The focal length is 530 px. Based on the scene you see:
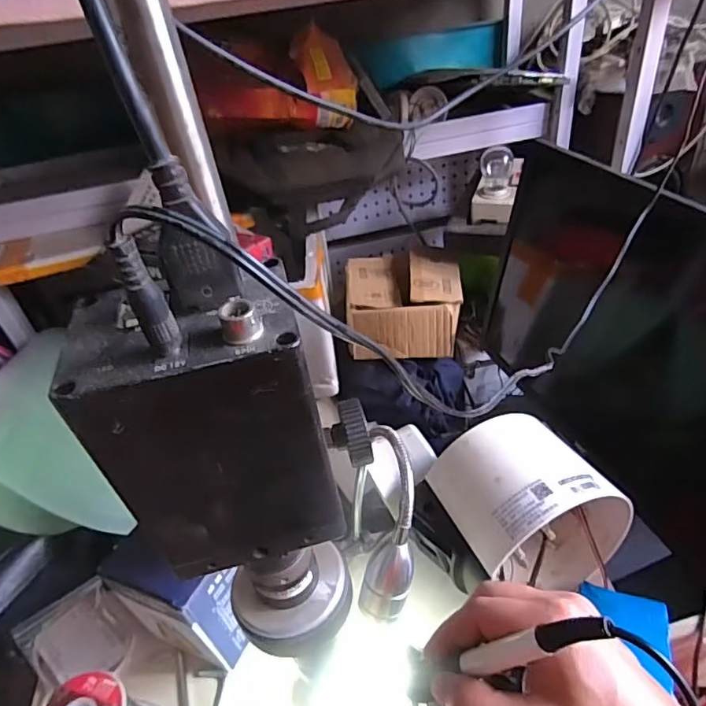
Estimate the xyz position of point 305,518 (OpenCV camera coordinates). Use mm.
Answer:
(-16, 59, 186)

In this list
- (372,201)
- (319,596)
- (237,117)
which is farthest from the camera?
(372,201)

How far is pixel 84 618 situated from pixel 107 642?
0.118 feet

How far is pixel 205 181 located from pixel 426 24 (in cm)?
118.0

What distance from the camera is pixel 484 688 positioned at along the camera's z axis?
0.827 ft

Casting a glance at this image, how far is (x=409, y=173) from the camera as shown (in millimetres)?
1324

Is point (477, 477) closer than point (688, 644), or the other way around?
point (477, 477)

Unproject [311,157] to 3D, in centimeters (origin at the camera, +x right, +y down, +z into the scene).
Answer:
(-7.1, -34.2, 96.9)

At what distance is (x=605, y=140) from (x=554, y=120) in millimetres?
109

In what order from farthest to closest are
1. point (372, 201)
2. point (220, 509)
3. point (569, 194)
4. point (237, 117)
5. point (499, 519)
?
point (372, 201) > point (569, 194) > point (237, 117) > point (499, 519) > point (220, 509)

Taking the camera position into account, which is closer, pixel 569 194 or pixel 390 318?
pixel 390 318

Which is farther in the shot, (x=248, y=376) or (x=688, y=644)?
(x=688, y=644)

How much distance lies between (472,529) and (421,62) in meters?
1.282

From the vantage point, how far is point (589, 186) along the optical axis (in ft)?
3.681

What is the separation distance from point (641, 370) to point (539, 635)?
1058mm

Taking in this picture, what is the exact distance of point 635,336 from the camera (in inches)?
44.68

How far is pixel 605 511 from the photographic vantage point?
429 millimetres

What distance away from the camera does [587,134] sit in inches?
42.66

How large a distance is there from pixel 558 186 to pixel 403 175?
37.3 cm

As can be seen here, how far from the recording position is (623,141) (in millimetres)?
913

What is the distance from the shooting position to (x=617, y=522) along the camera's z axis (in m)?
0.422

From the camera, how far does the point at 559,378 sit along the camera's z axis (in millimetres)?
1072

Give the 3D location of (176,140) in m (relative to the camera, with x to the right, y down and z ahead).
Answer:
(-0.081, -0.097, 0.258)
